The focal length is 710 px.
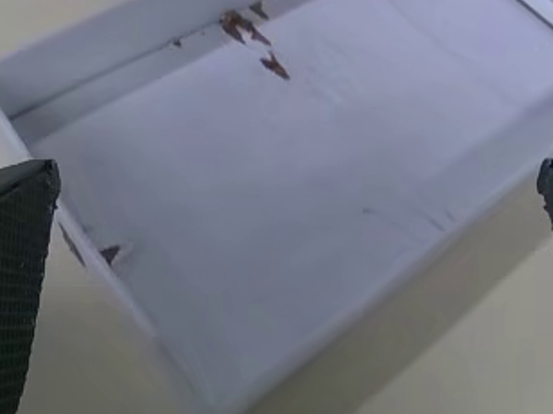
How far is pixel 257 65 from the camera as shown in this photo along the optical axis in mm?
200

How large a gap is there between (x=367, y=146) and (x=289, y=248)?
4.1 cm

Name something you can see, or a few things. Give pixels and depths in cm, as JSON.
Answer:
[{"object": "lid", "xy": [320, 110], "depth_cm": 19.7}]

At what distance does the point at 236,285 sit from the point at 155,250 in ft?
0.066

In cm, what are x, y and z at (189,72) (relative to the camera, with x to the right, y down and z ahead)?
(-2.4, -3.8, 19.4)

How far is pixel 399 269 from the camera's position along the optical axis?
16.7cm

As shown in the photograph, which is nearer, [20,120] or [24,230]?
[24,230]

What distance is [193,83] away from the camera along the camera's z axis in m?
0.192

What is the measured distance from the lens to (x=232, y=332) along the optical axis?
15.6cm

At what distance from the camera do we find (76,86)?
18.4 centimetres

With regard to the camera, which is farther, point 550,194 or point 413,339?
point 413,339

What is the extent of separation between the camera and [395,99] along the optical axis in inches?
8.04

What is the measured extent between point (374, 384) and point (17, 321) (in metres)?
0.089

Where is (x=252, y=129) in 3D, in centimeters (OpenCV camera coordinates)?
(-0.7, -2.1, 18.9)

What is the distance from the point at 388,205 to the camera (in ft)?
0.605

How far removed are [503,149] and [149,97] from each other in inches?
3.89

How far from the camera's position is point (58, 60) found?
18.2 cm

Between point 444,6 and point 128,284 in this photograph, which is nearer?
point 128,284
